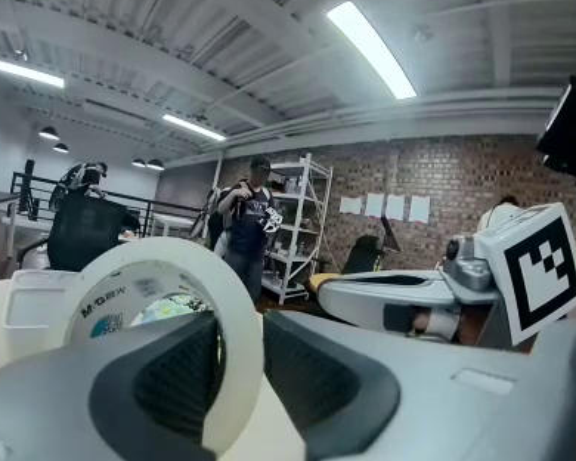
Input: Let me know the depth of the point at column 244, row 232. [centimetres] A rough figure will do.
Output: 185 centimetres
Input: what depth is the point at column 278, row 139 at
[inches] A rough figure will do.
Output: 152 inches
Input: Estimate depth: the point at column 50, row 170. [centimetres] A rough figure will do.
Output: 299 centimetres
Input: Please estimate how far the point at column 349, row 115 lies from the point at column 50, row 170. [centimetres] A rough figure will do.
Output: 591 centimetres
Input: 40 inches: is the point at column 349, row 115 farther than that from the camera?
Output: yes
